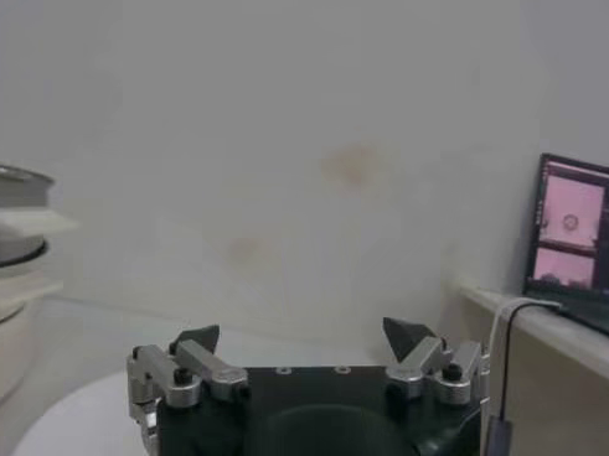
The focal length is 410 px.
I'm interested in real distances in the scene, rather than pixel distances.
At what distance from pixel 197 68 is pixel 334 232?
13.97 inches

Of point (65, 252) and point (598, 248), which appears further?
point (598, 248)

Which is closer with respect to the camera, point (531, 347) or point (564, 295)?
point (531, 347)

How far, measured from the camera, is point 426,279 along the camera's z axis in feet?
2.43

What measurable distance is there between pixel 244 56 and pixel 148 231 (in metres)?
0.33

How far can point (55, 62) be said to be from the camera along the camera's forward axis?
64.1 cm

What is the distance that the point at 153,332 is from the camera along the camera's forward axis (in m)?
0.62

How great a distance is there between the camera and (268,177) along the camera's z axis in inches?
27.27

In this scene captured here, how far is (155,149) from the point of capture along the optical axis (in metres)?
0.67

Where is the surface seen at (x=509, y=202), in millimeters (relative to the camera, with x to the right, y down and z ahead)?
(364, -45, 745)

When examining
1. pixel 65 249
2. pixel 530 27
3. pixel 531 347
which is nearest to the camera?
pixel 531 347

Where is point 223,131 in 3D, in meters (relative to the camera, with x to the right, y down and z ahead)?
(-0.135, -0.160, 0.679)

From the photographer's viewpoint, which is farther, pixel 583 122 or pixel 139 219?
pixel 583 122

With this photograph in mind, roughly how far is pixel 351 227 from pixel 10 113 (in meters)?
0.59

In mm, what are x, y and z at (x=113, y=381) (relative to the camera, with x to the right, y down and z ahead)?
(-203, 162, 419)

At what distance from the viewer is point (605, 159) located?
762mm

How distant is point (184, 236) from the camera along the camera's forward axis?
2.245 ft

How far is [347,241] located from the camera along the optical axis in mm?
717

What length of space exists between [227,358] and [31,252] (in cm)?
30.7

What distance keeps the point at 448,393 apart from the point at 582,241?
73.2 cm

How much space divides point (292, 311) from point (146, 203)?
0.31 meters

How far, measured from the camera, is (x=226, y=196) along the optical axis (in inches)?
27.06

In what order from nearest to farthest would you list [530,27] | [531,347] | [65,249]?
[531,347]
[65,249]
[530,27]
